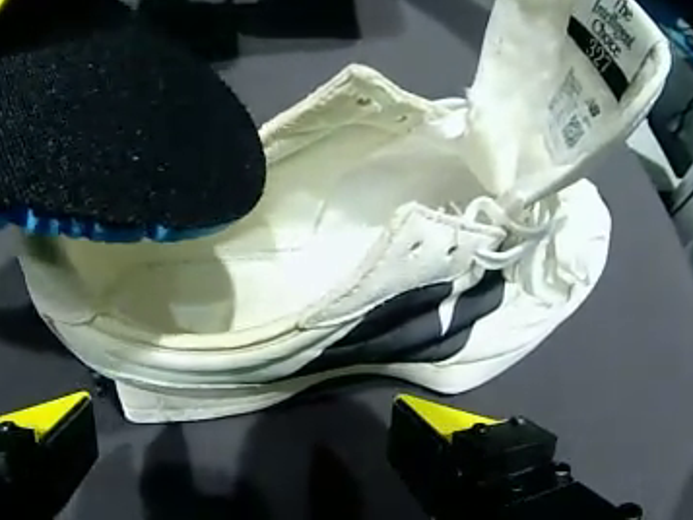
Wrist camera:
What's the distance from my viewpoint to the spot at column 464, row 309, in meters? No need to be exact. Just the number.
0.16
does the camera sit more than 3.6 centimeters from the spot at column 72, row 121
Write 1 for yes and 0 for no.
1
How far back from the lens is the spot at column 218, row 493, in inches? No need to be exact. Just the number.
6
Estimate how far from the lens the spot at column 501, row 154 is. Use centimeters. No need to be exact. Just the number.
15
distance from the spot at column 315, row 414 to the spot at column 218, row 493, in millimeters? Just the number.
59
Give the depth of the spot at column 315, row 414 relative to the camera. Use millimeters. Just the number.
183
